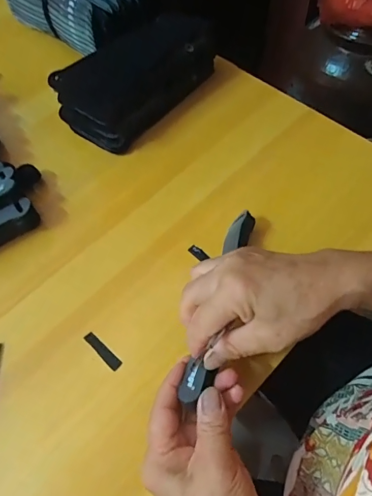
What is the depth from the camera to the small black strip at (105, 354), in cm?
35.7
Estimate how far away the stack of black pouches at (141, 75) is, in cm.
47.9
